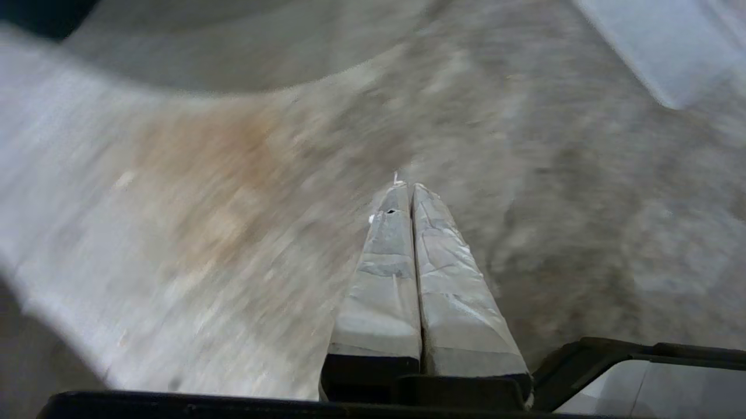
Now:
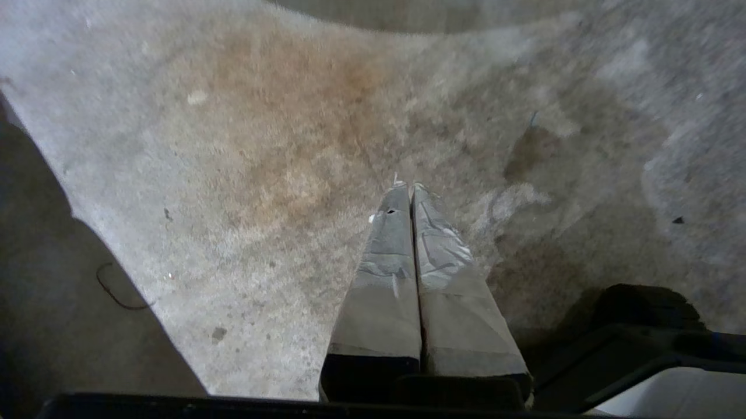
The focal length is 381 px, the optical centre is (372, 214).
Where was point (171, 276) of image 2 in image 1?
[123, 338]
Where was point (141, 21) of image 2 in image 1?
[73, 134]
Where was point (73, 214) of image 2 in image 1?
[24, 309]
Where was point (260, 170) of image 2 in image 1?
[186, 224]
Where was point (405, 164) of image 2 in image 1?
[305, 187]
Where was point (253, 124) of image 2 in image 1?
[174, 188]
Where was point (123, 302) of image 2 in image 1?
[78, 381]
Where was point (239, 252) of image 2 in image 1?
[179, 302]
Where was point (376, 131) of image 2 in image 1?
[275, 167]
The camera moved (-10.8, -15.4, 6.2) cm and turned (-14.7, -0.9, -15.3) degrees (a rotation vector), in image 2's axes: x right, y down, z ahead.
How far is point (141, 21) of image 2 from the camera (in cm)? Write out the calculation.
Same point in image 1: (73, 134)
Lens distortion: small
With the camera's turn undone = (73, 134) rotated by (14.7, 0.9, 15.3) degrees = (95, -62)
Parallax in y = -62 - 21 = -83 px
Pixels from centre = -62 - 214 = -276 px
Depth = (focal length * move down - pixels from centre * move ahead) / parallax = (381 * (-15.4) - (-276) * 6.2) / (-83) = (-5867.4 - (-1711.2)) / (-83) = -4156.2 / (-83) = 50.1 cm
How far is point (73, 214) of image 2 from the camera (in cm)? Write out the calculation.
Same point in image 1: (24, 309)
Lens distortion: small
With the camera's turn undone = (24, 309) rotated by (14.7, 0.9, 15.3) degrees = (35, 118)
Parallax in y = 118 - 214 = -96 px
Pixels from centre = 118 - 214 = -96 px
Depth = (focal length * move down - pixels from centre * move ahead) / parallax = (381 * (-15.4) - (-96) * 6.2) / (-96) = (-5867.4 - (-595.2)) / (-96) = -5272.2 / (-96) = 54.9 cm
